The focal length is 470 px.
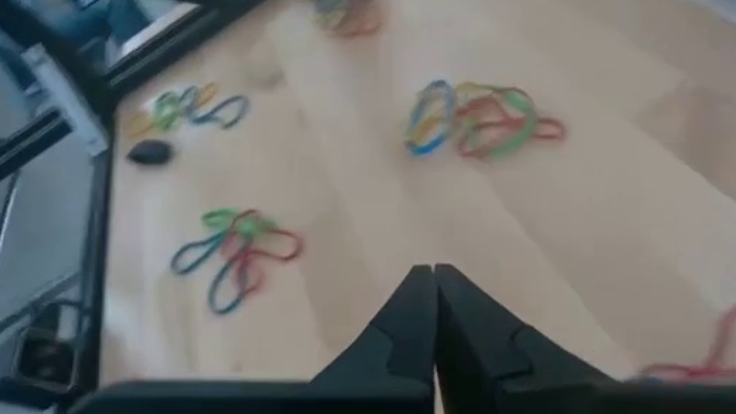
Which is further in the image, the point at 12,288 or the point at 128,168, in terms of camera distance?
the point at 12,288

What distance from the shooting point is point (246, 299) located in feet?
1.119

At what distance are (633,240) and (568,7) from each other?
22.1 centimetres

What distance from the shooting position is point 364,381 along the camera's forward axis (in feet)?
0.189

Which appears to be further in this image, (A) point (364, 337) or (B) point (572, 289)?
(B) point (572, 289)

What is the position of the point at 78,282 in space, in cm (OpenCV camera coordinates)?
(-27.4, 7.2, 44.7)

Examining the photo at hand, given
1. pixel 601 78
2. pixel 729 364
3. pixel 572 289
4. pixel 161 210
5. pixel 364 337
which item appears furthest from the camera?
pixel 161 210

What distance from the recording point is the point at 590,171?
0.278m

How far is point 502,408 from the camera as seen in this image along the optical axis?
6.0cm

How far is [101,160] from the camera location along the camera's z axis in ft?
1.894

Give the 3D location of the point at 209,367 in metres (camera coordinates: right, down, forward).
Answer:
(-0.108, 0.109, 0.319)

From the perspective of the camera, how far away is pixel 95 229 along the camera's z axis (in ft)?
1.594

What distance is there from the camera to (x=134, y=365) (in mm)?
353

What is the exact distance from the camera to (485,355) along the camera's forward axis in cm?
6.6

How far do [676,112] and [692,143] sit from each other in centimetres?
2.6

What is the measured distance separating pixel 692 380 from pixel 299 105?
0.378 meters

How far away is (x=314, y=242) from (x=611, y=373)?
209 millimetres

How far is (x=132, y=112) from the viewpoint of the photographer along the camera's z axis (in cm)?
62.2

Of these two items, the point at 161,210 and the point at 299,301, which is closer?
the point at 299,301

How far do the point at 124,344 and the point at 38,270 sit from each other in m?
2.179

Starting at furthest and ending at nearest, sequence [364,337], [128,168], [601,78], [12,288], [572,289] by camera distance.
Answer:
[12,288]
[128,168]
[601,78]
[572,289]
[364,337]

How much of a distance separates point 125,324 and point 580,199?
357mm

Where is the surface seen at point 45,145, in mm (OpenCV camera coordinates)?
(-462, -87, 681)
